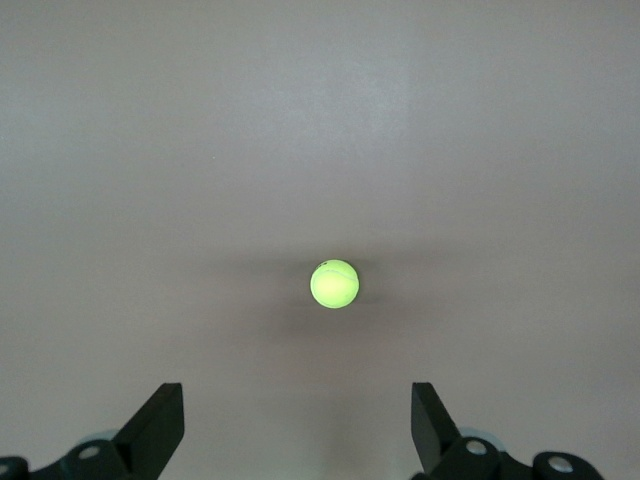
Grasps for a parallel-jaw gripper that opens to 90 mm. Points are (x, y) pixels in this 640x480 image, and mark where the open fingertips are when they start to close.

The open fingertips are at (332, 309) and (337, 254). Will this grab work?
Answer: Yes

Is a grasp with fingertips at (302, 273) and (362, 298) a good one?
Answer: Yes

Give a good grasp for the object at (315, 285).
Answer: [[304, 279], [365, 285]]

